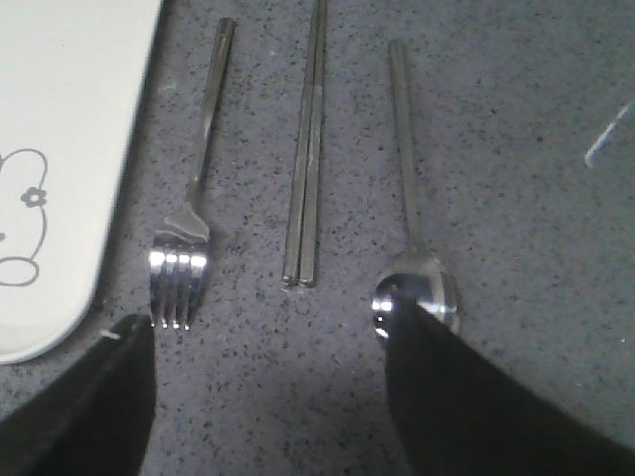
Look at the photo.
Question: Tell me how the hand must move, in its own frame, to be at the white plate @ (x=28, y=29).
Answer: left 5.5 inches / up 1.8 inches / forward 9.5 inches

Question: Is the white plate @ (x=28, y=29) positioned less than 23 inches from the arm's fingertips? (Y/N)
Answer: Y

